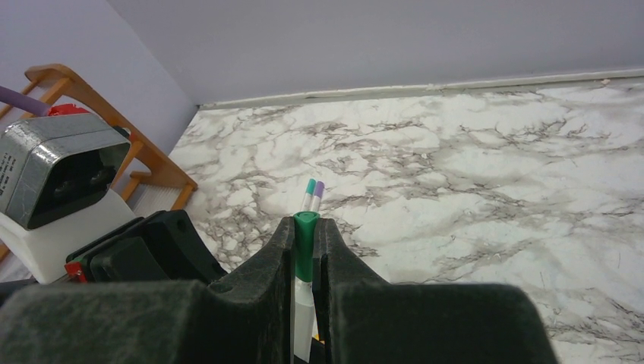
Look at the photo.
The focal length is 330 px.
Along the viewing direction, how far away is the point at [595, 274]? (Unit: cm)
36.6 centimeters
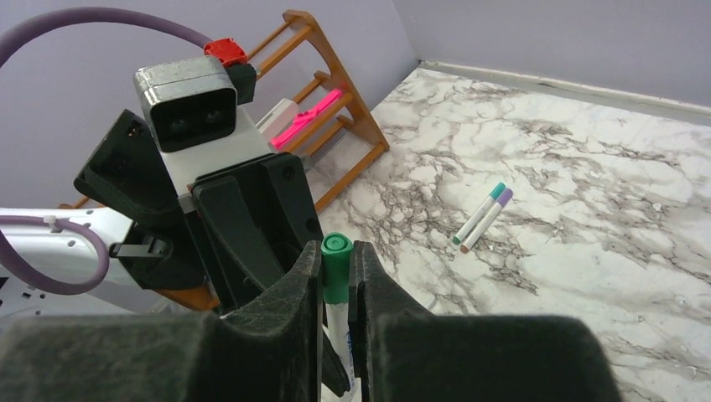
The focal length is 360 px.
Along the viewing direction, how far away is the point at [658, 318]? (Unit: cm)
38.2 centimeters
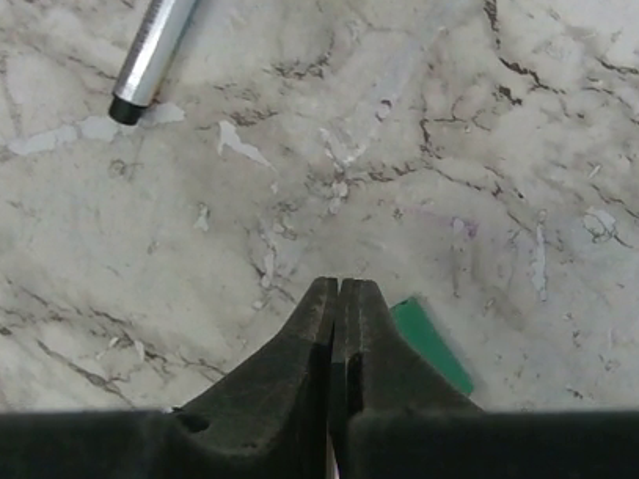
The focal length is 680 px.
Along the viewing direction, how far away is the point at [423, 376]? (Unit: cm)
8.9 centimeters
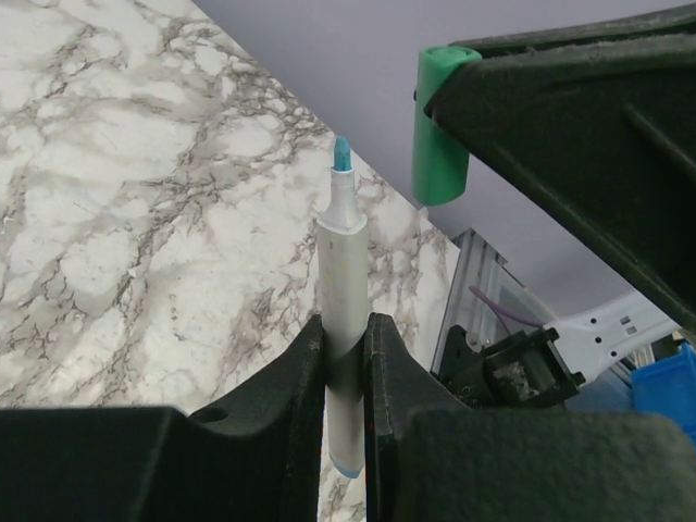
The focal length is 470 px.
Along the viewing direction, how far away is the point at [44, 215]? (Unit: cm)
37.3 centimeters
